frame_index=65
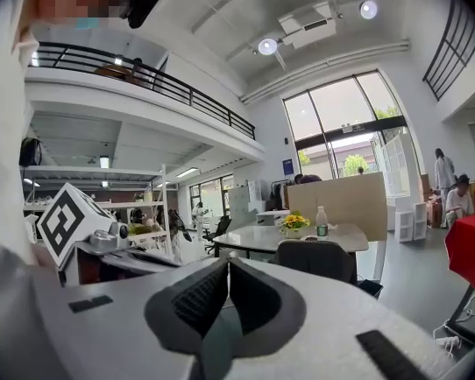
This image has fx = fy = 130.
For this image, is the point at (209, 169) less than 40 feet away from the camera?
Yes.
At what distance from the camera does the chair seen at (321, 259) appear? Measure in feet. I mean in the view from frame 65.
2 feet.
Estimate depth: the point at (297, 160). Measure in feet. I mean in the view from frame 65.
12 feet.
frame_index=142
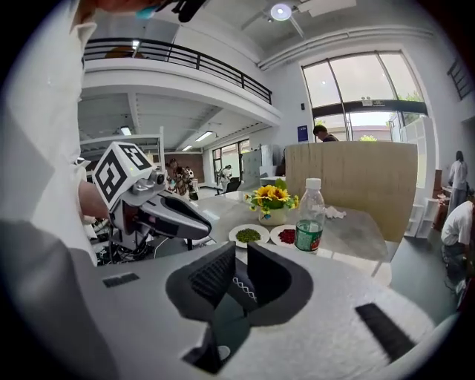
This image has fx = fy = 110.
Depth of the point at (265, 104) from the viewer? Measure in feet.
9 feet.
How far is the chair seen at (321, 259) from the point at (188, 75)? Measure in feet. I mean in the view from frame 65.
14 feet.
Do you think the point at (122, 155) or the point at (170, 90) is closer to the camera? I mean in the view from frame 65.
The point at (170, 90).
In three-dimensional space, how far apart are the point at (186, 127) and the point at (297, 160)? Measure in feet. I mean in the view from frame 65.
11 feet.
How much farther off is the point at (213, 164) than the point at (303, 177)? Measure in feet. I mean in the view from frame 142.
17 feet.
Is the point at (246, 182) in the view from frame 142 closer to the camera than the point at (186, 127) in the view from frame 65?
No.
